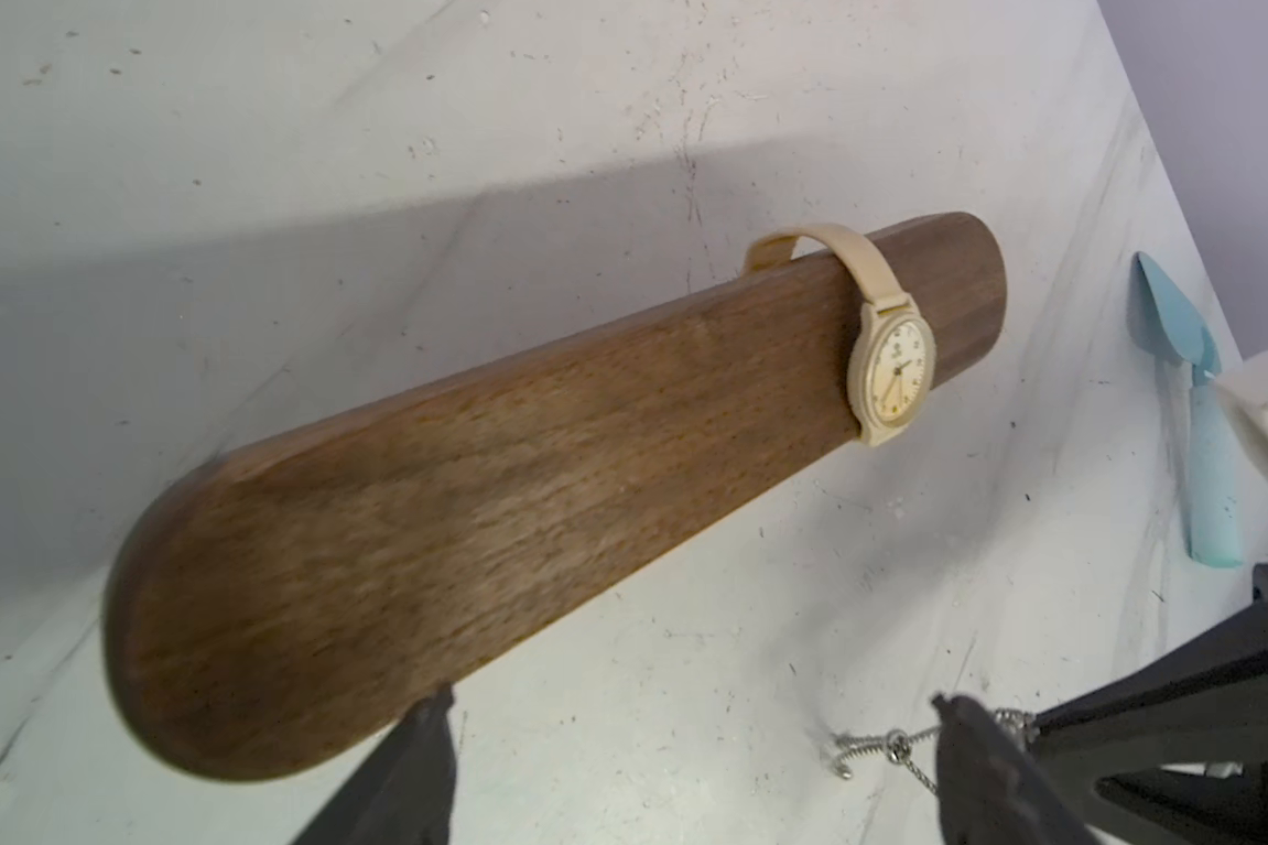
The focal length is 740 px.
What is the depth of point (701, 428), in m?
0.172
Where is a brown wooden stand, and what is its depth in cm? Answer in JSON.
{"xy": [366, 551], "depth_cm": 12.5}
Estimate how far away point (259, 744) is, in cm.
11.4
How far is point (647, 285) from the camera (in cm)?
27.5
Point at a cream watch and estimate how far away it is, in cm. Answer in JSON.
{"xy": [895, 348], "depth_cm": 20.4}
